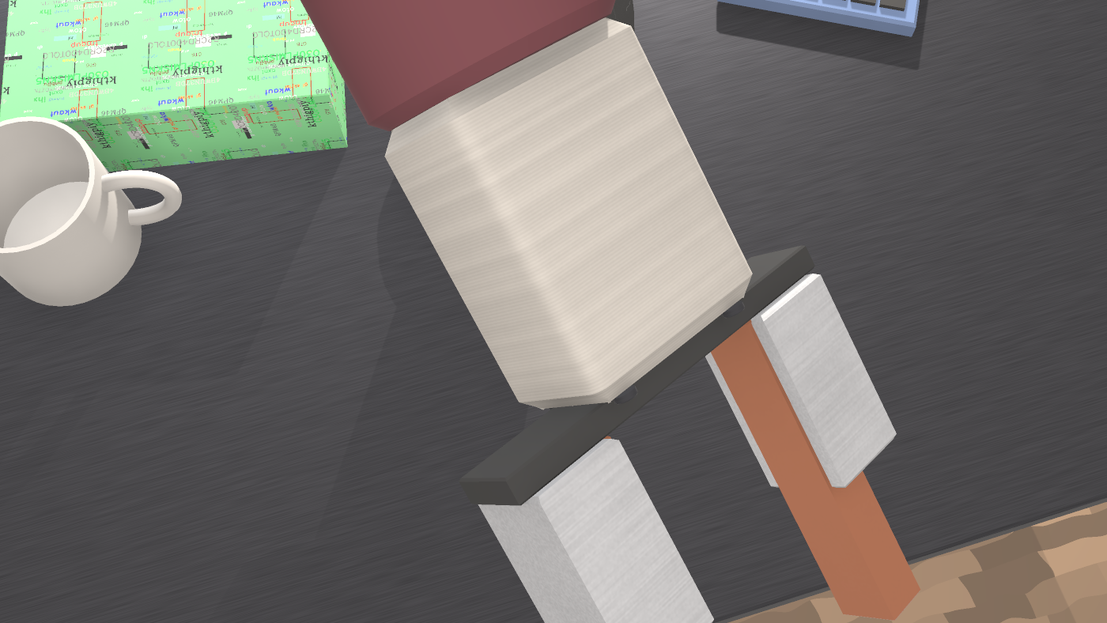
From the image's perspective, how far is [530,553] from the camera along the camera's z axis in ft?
0.718

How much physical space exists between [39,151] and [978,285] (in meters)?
0.569

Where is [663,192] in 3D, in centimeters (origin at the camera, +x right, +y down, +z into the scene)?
(2.2, -2.3, 22.7)

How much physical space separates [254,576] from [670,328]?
0.474 metres

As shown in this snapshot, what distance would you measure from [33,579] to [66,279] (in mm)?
170

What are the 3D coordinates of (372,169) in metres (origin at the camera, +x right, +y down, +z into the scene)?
(-0.115, -0.090, 0.730)

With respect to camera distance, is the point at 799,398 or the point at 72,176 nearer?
the point at 799,398

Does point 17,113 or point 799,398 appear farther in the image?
point 17,113

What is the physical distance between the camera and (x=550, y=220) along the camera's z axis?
211 millimetres

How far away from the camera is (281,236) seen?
2.338 ft

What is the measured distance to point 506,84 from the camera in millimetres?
210

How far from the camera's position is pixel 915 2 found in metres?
0.755

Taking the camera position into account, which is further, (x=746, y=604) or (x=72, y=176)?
(x=72, y=176)

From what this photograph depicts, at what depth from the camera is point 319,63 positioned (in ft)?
2.251

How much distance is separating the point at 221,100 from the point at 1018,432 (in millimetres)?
501

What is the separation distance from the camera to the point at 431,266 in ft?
2.309

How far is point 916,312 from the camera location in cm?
68.8
